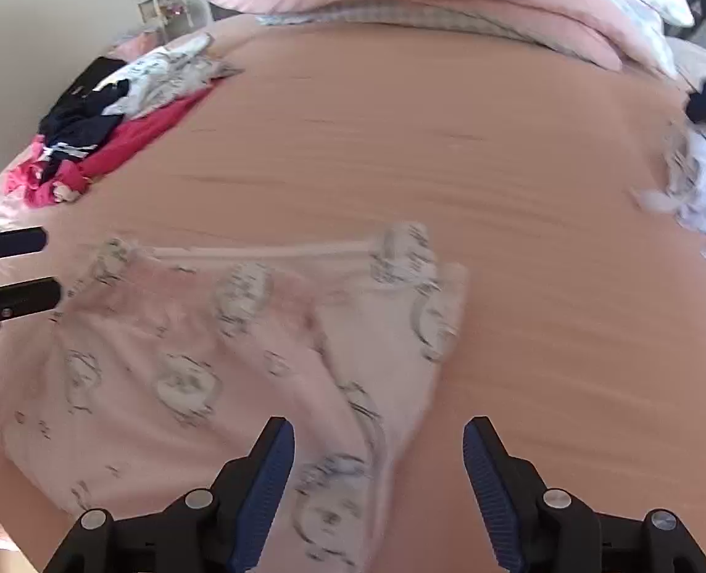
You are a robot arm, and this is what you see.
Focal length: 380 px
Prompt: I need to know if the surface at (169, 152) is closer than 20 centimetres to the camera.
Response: no

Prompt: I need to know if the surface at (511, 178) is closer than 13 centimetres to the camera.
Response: no

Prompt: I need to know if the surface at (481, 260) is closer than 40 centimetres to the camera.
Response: yes

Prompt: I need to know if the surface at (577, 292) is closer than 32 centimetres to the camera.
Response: yes

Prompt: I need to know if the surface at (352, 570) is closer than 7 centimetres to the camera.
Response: no

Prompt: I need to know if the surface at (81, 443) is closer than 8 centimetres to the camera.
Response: no

